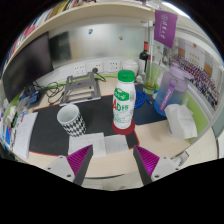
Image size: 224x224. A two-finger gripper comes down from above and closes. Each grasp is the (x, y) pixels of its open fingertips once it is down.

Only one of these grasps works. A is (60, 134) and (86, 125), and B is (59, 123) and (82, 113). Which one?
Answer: B

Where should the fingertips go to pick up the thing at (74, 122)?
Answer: [[59, 125], [81, 111]]

